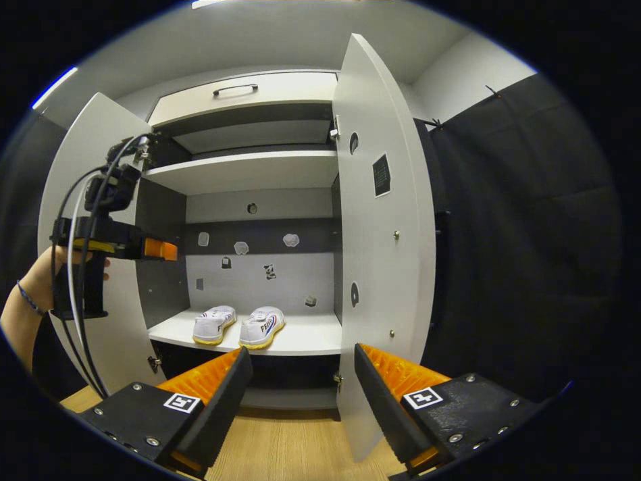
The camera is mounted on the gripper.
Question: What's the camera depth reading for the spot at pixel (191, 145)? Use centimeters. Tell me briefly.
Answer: About 50.8 cm.

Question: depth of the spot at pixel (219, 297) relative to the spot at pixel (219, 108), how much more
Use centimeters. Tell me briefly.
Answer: The spot at pixel (219, 297) sits 22.1 cm further back.

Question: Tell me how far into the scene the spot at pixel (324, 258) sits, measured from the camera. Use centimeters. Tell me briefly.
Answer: About 61.9 cm from the camera.

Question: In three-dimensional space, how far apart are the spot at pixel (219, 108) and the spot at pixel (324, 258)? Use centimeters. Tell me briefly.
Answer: Close to 53.1 cm.

